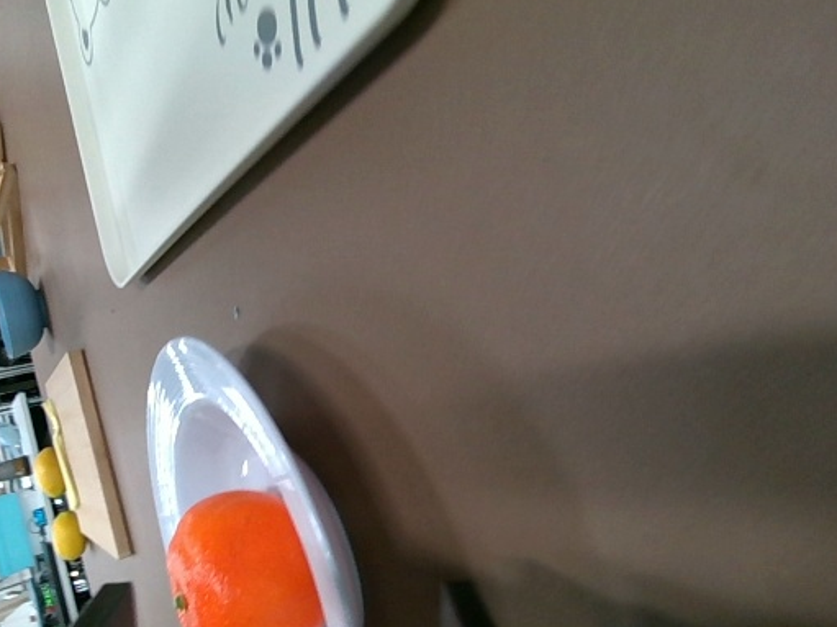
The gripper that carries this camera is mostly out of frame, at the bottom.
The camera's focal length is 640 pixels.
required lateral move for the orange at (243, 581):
left
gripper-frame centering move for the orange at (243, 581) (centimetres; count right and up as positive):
(-2.2, -2.8)
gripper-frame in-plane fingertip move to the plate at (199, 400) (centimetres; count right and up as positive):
(-4.8, 3.1)
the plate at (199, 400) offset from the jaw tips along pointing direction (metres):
0.130
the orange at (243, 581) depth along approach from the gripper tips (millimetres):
71
